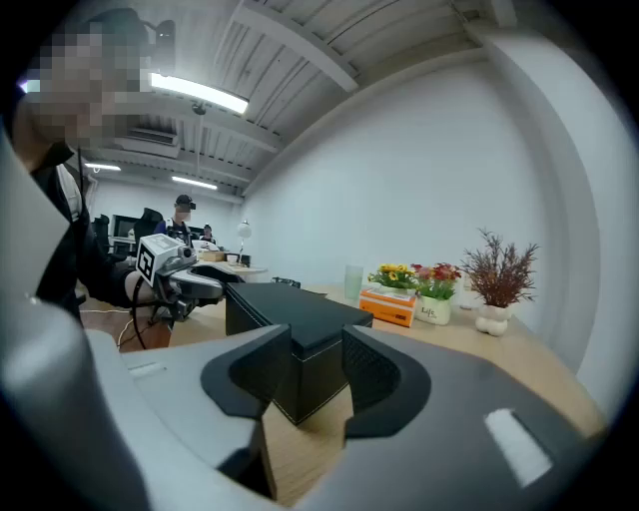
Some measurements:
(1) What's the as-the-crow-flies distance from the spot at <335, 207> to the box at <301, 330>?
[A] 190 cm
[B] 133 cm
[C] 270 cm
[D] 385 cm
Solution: [B]
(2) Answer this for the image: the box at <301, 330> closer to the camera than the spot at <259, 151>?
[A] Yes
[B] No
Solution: [A]
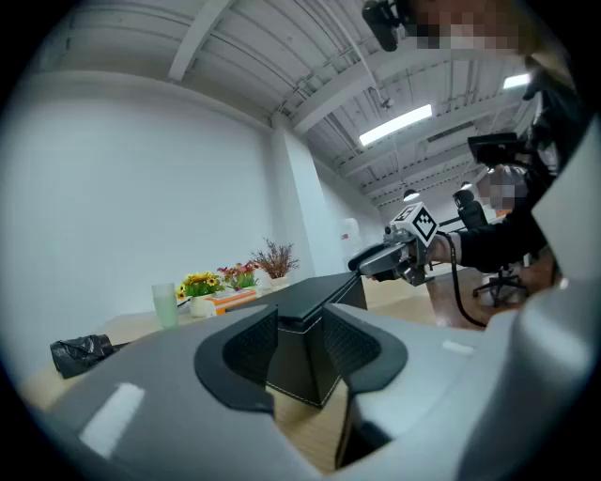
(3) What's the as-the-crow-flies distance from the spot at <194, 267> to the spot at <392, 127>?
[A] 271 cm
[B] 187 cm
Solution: [A]
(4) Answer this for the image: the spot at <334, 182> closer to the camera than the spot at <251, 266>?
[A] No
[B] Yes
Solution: [A]
